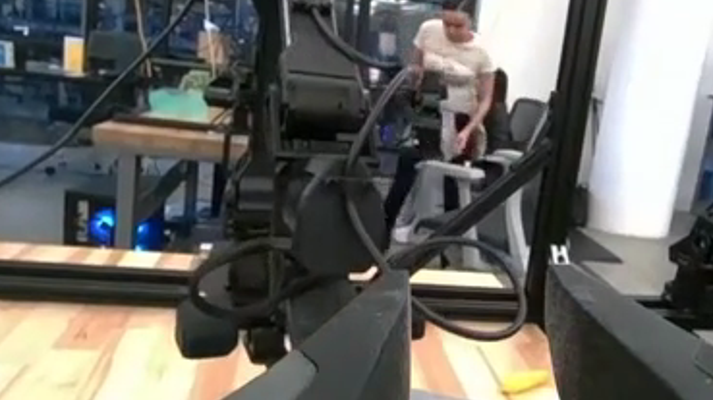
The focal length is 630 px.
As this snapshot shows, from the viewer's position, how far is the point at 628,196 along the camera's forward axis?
4.383 meters

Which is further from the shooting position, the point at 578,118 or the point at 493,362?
the point at 578,118

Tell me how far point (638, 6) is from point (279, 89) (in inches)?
172.50

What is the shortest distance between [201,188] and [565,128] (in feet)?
9.172

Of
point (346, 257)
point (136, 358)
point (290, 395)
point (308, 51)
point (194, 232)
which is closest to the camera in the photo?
point (290, 395)

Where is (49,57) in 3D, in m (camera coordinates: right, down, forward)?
(-1.730, -0.814, 3.696)

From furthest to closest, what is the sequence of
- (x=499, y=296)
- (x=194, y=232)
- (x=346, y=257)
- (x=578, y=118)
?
(x=194, y=232), (x=499, y=296), (x=578, y=118), (x=346, y=257)

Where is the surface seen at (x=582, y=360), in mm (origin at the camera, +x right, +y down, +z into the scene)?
(32, 22, 85)

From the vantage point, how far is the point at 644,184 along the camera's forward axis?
4.350m

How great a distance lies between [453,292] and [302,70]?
45.7 centimetres

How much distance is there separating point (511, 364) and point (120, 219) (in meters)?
1.716

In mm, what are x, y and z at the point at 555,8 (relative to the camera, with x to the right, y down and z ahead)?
(1476, -1417, 4473)

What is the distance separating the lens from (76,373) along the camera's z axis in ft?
1.928

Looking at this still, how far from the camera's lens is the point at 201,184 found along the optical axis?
3337mm

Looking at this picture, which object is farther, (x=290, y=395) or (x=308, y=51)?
(x=308, y=51)

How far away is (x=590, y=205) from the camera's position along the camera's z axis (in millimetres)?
4619

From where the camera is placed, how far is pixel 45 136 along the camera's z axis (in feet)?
13.027

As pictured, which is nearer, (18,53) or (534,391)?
(534,391)

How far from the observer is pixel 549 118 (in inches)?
29.96

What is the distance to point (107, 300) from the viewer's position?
29.01 inches

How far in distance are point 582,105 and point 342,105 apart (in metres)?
0.410

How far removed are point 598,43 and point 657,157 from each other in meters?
4.017

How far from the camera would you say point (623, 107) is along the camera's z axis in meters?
4.307
